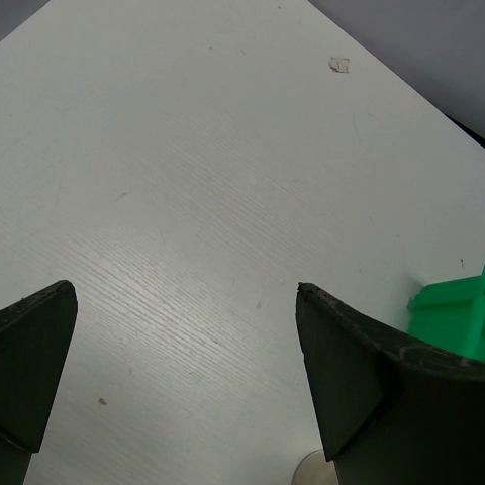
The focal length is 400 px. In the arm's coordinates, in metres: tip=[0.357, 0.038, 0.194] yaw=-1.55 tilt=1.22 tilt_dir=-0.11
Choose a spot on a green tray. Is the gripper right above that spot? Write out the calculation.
Green tray: at (474, 317)
Spot straight below the gripper: (116, 334)
Gap right in the image ≈ 0.279 m
Gap up in the image ≈ 0.014 m
Image right, in the arm's axes = (cos(yaw), sin(yaw)) = (cos(-1.55), sin(-1.55)) = (0.021, -1.000)
Image up, in the arm's axes = (-sin(yaw), cos(yaw)) = (1.000, 0.021)
Move = gap right * image right + gap up * image up = 0.279 * (0.021, -1.000) + 0.014 * (1.000, 0.021) = (0.020, -0.279) m
New position = tip + move = (0.357, 0.038) + (0.020, -0.279) = (0.377, -0.241) m
Distance to move = sqrt(0.020^2 + (-0.279)^2) = 0.280 m
Lined up (within 0.02 m)? 0.280 >= 0.02, so no
